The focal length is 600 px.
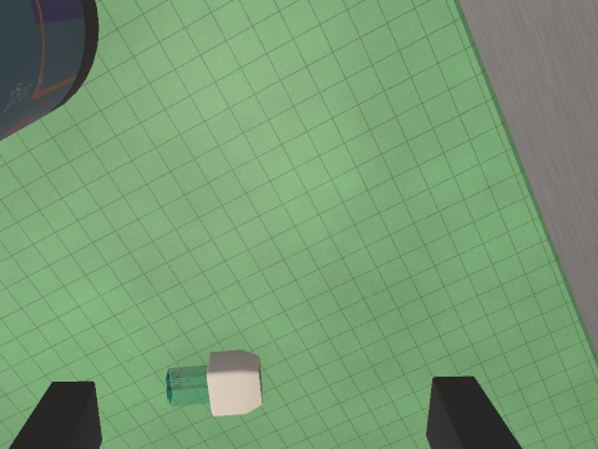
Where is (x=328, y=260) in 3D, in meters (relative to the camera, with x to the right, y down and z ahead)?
(0.010, 0.012, 0.208)

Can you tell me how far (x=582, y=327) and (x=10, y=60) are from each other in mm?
205

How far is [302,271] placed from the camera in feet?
0.687

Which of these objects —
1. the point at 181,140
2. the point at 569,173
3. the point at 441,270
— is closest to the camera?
the point at 181,140

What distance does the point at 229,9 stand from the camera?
0.583ft

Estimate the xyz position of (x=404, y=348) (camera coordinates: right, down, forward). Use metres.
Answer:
(0.039, 0.045, 0.223)

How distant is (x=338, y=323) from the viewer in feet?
0.714

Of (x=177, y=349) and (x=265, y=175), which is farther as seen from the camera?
(x=177, y=349)

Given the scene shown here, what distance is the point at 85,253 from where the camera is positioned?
0.666 feet

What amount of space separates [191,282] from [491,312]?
108mm

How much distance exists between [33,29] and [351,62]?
9.4 centimetres

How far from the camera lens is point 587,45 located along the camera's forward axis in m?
0.806

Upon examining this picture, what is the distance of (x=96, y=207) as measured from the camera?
0.647 feet

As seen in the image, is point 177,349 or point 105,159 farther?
point 177,349

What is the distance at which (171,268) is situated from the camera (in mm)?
207

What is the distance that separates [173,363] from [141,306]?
2.6cm

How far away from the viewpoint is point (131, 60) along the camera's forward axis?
7.14 inches
